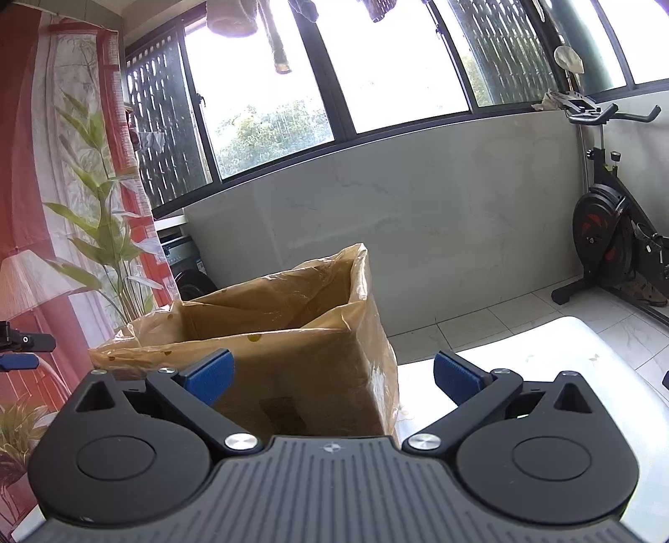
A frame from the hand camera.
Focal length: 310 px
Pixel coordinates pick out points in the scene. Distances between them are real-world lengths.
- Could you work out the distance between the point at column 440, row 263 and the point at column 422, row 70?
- 1.057m
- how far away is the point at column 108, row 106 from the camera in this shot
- 0.667m
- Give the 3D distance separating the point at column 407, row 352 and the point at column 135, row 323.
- 1.300m
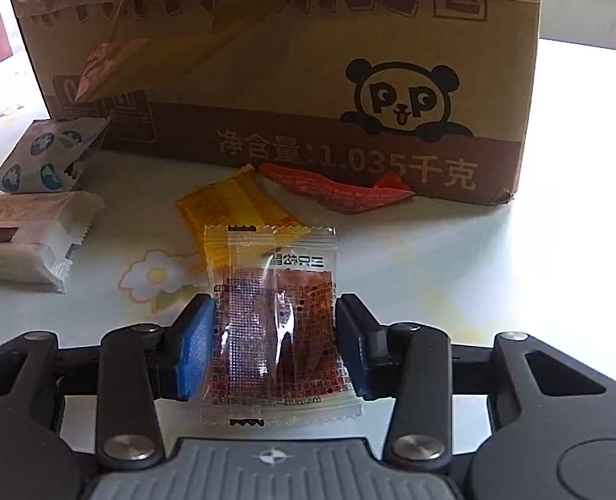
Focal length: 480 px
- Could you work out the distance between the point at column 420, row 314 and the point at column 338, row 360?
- 0.057m
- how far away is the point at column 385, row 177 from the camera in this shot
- 0.219m
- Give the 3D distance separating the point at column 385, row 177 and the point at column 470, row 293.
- 0.068m
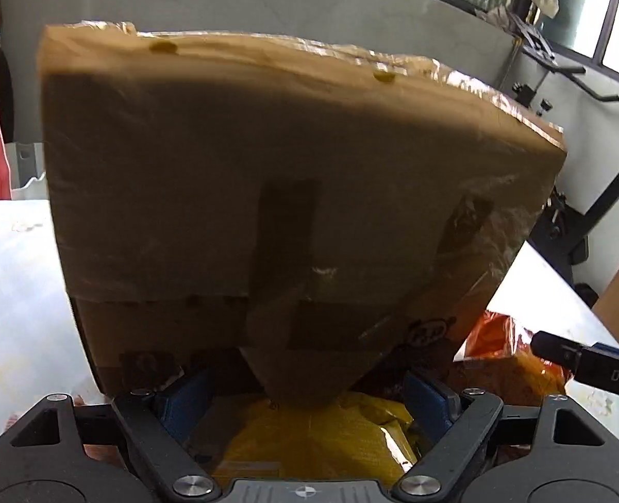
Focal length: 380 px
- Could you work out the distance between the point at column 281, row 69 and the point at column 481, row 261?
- 0.180m
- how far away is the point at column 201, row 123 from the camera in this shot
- 0.142m
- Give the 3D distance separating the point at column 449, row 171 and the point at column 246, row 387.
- 0.192m
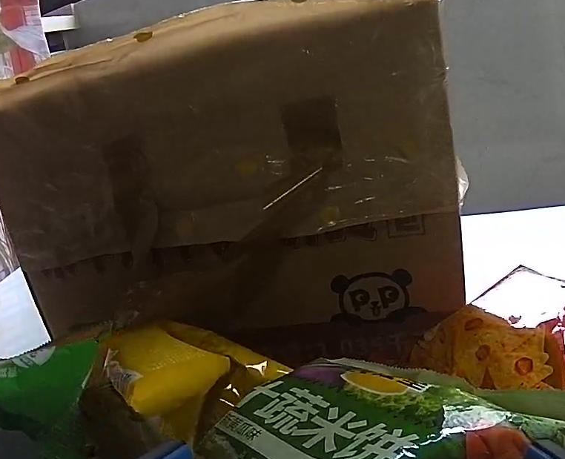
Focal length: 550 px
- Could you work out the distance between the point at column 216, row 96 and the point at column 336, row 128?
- 0.065m
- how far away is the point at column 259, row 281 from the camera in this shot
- 0.325m
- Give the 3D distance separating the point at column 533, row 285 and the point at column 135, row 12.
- 1.561m
